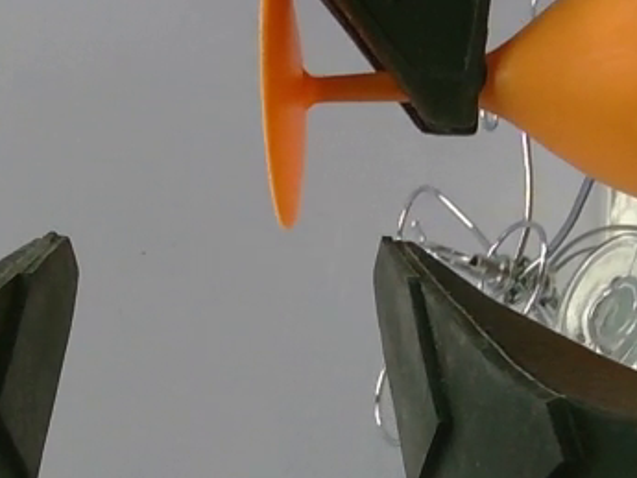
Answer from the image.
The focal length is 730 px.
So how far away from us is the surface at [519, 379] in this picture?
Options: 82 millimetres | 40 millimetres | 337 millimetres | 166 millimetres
82 millimetres
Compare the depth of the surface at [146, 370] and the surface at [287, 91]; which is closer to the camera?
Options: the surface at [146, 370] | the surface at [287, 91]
the surface at [287, 91]
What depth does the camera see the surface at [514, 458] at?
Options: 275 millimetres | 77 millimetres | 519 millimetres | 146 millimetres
77 millimetres
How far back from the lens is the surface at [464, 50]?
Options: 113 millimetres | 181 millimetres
181 millimetres
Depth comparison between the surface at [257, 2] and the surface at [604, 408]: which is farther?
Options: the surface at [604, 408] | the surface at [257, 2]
the surface at [257, 2]
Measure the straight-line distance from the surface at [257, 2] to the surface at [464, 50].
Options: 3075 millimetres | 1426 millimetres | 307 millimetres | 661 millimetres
661 millimetres
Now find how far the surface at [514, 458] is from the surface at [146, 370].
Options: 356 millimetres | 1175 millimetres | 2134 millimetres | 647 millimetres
647 millimetres
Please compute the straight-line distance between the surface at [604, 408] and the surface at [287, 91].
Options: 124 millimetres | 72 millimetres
124 millimetres
